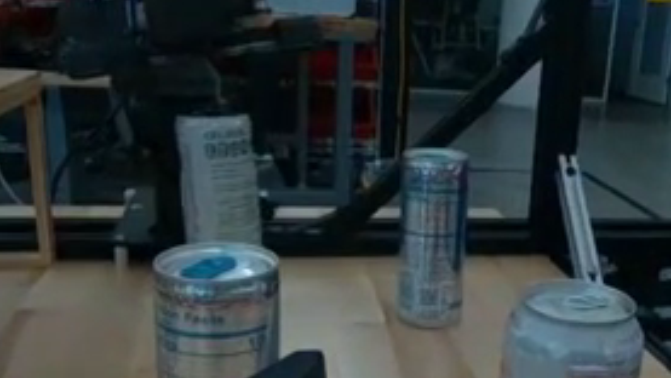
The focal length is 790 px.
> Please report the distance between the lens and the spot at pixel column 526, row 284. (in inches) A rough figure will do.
Roughly 29 in
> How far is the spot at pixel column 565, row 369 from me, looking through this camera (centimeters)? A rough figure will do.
Roughly 32 cm
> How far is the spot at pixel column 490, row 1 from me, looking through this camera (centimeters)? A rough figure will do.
Roughly 477 cm
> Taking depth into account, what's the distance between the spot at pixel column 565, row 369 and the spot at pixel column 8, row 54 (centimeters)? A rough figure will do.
Roughly 290 cm
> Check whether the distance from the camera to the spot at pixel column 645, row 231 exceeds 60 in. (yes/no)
No
